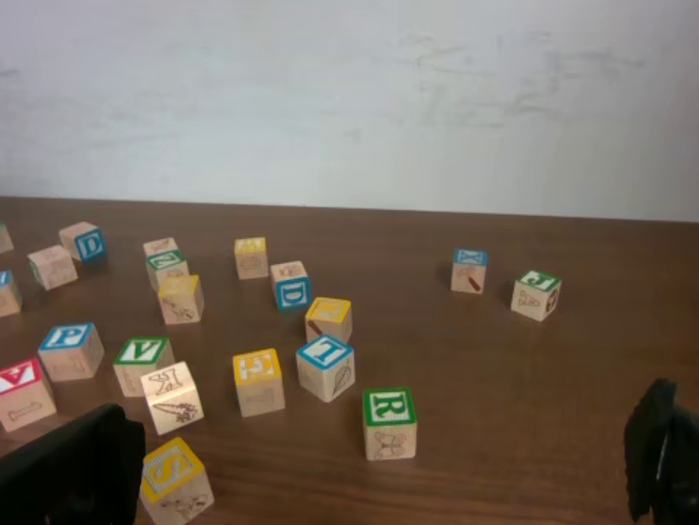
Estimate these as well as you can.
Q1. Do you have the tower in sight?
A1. Nope.

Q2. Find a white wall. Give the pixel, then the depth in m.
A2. 334,88, 0.572 m

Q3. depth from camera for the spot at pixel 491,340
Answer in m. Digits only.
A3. 0.391

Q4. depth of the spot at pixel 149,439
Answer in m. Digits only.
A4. 0.310

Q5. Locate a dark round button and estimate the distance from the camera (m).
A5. Not found.

